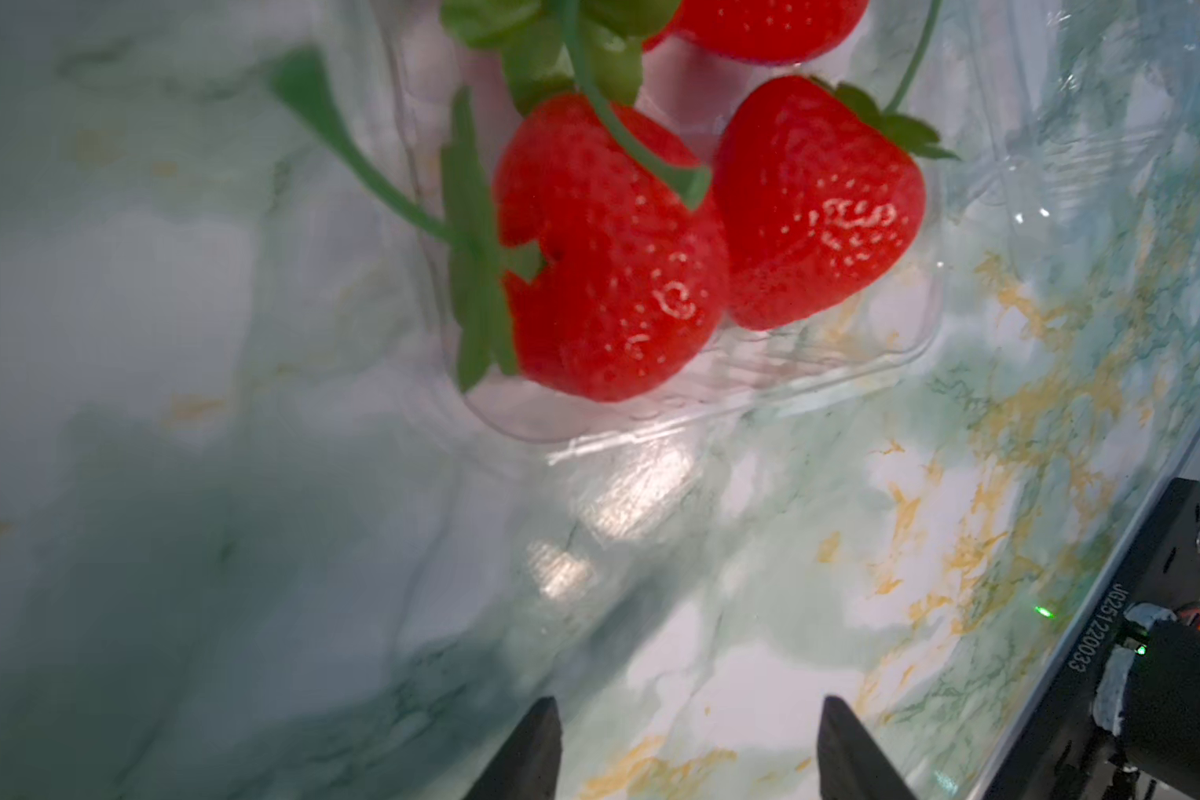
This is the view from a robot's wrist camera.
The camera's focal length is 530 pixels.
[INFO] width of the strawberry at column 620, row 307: 2.6 cm
